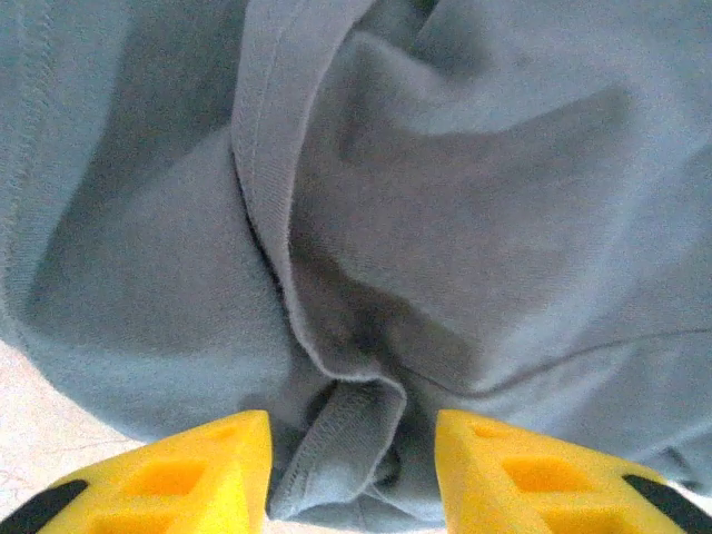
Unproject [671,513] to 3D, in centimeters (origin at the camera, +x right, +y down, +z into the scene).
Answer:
(4.1, 3.1, 5.5)

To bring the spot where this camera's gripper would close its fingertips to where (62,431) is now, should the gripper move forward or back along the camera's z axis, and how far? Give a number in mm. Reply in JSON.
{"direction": "forward", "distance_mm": 56}

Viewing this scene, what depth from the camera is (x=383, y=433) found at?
0.123 metres

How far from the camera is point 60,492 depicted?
61 mm

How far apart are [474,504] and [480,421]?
1.7cm

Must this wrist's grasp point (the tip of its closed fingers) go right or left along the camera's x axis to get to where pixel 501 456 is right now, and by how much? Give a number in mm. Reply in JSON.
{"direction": "right", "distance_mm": 24}

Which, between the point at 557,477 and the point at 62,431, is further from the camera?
the point at 62,431

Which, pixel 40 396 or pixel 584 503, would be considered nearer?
pixel 584 503

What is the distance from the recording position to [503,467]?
0.222 feet

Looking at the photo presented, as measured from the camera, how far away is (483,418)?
8.4cm

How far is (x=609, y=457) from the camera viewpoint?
0.069m

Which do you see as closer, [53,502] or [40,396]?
[53,502]

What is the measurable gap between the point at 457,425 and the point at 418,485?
59 mm

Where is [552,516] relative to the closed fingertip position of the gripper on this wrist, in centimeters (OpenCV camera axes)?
(2.6, -0.2, -3.5)

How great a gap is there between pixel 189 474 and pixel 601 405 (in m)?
0.132

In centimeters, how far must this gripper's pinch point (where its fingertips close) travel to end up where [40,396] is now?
11.8

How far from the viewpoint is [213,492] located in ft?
0.199

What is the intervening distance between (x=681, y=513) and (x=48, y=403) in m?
0.172

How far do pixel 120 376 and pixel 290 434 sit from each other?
0.050 m

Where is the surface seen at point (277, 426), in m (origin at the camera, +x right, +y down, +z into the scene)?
(-0.021, 0.046, 0.128)

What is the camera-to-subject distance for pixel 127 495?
62mm

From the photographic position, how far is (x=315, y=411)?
0.130m

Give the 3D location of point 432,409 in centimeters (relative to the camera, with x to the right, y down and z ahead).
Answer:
(2.4, 4.1, 12.7)

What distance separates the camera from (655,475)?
63 millimetres

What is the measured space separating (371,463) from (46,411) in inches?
4.41
